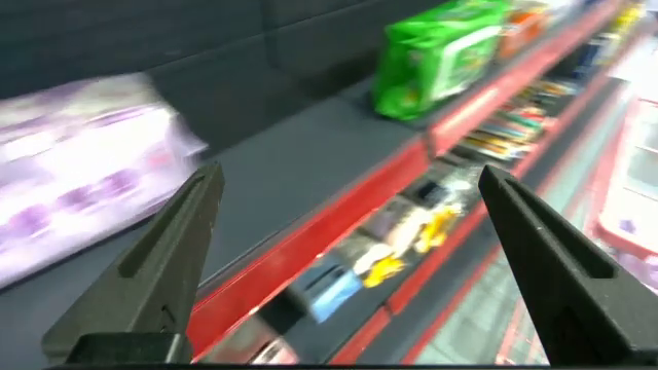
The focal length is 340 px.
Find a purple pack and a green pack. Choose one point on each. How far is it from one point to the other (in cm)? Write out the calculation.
Purple pack: pixel (88, 180), depth ≈ 27.7 cm
Green pack: pixel (442, 51), depth ≈ 37.4 cm
Difference across the image ≈ 35.4 cm
Depth difference = 37.4 - 27.7 = 9.7 cm
Total distance = √(difference across the image² + depth difference²) = √(35.4² + 9.7²) = 36.7 cm
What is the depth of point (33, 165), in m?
0.256
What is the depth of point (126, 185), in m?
0.295
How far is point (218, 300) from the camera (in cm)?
27.3
